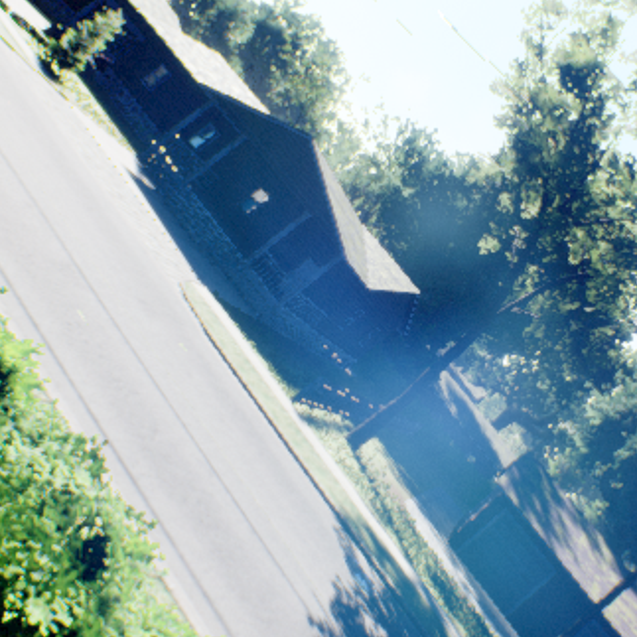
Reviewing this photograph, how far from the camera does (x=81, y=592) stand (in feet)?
13.3

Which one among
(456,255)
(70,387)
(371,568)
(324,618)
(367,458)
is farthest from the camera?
(456,255)

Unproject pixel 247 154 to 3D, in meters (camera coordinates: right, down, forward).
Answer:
(-3.56, -8.89, 35.32)

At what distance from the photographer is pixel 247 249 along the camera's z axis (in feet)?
109

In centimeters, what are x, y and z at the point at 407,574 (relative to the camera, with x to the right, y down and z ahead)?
(258, 719, 1771)

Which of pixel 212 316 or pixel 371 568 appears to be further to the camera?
pixel 212 316

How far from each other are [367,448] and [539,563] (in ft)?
30.1

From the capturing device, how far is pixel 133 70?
38.5m

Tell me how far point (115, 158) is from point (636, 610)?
2957 centimetres

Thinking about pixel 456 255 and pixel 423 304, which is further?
pixel 423 304

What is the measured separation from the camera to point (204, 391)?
48.5ft

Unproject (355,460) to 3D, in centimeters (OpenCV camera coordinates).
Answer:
(154, 527, 2378)

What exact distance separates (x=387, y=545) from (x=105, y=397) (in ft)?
34.9

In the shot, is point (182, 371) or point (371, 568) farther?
point (371, 568)

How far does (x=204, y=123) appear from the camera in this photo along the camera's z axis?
36.5m

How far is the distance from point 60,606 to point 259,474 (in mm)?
10089

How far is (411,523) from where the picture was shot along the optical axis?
24085 millimetres

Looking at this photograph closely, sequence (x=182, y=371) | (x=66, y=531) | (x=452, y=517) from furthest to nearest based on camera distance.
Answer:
(x=452, y=517) > (x=182, y=371) > (x=66, y=531)

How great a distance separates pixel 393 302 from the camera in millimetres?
36580

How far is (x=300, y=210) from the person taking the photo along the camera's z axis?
33.7 meters

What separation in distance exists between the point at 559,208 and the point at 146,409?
18.3 m

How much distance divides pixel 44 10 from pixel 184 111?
1079cm

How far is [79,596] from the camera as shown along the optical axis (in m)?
4.04
